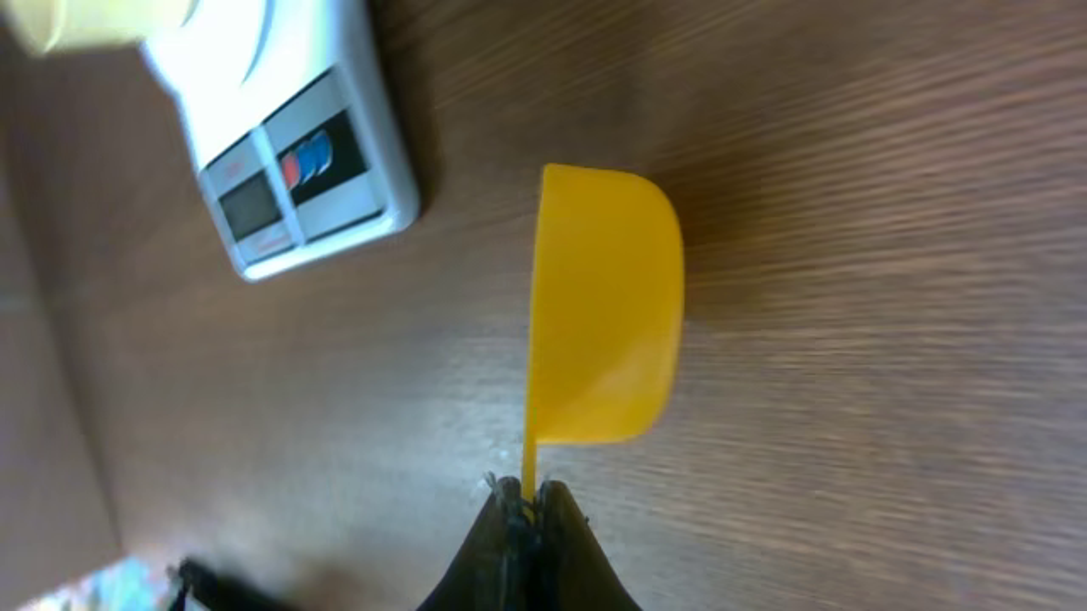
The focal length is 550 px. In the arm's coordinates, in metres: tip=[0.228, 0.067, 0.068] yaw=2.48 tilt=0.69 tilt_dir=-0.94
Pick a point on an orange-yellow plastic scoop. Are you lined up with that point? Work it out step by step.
Orange-yellow plastic scoop: pixel (608, 243)
Spot straight below the gripper: (715, 374)
Gap right in the image ~ -0.004 m
Gap up in the image ~ 0.043 m
Image right, in the arm's axes = (cos(yaw), sin(yaw)) = (cos(2.48), sin(2.48)) = (-0.789, 0.614)
Image up, in the arm's axes = (-sin(yaw), cos(yaw)) = (-0.614, -0.789)
Move = gap right * image right + gap up * image up = -0.004 * (-0.789, 0.614) + 0.043 * (-0.614, -0.789) = (-0.023, -0.036) m
Target = tip + move = (0.228, 0.067) + (-0.023, -0.036) = (0.205, 0.031) m
Distance to move = sqrt((-0.023)**2 + (-0.036)**2) = 0.043 m
Lined up (within 0.02 m)? 0.043 >= 0.02, so no
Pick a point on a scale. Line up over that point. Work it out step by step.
Scale: pixel (265, 67)
Spot straight below the gripper: (715, 374)
Gap right in the image ~ -0.190 m
Gap up in the image ~ 0.096 m
Image right, in the arm's axes = (cos(yaw), sin(yaw)) = (cos(2.48), sin(2.48)) = (-0.789, 0.614)
Image up, in the arm's axes = (-sin(yaw), cos(yaw)) = (-0.614, -0.789)
Move = gap right * image right + gap up * image up = -0.190 * (-0.789, 0.614) + 0.096 * (-0.614, -0.789) = (0.091, -0.192) m
Target = tip + move = (0.228, 0.067) + (0.091, -0.192) = (0.319, -0.125) m
Distance to move = sqrt(0.091**2 + (-0.192)**2) = 0.212 m
Lined up to begin with (within 0.02 m)? 0.212 >= 0.02, so no
